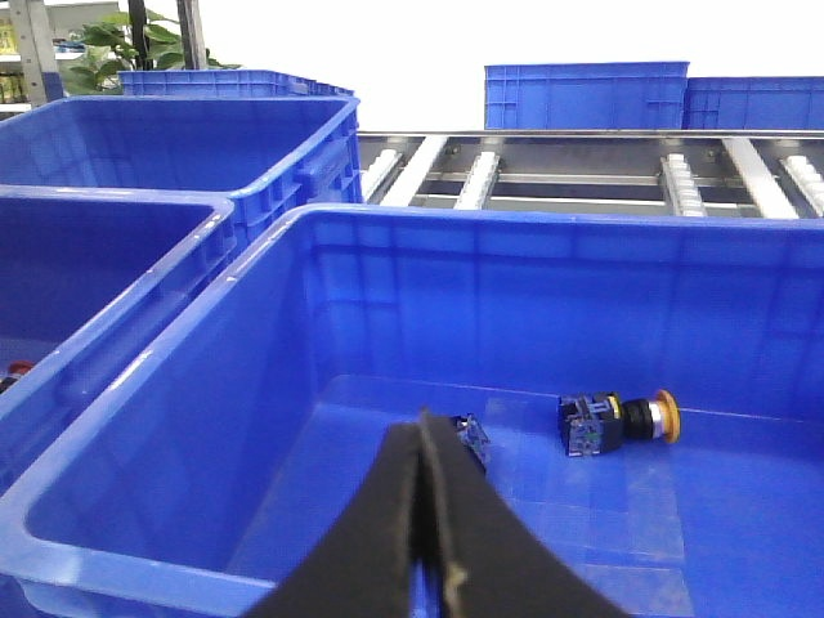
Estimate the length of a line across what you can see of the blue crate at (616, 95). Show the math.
True size ≈ 34.9 cm
Opposite edges: (486, 95), (683, 95)
Size in the image = 683 - 486 = 197 px
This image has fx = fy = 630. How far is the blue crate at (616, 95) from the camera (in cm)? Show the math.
Depth = focal length · true size / size in the image = 630 · 34.9 / 197 = 111.6 cm
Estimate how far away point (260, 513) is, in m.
0.42
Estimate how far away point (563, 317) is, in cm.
45.9
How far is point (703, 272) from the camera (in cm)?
41.6
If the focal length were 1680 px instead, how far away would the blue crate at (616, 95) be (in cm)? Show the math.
Depth = focal length · true size / size in the image = 1680 · 34.9 / 197 = 297.6 cm
